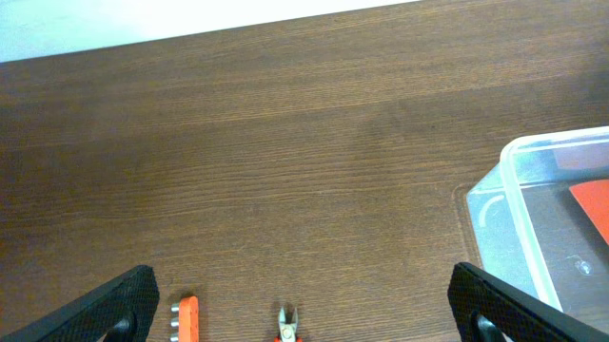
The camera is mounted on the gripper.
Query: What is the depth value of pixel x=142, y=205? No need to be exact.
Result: 339mm
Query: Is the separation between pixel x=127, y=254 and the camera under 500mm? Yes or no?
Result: yes
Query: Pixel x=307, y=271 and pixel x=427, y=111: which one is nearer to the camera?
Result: pixel x=307, y=271
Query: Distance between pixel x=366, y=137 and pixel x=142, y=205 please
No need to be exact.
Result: 258mm
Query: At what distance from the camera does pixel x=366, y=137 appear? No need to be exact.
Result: 339mm
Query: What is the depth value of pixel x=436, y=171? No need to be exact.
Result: 317mm
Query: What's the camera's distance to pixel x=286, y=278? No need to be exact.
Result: 296mm
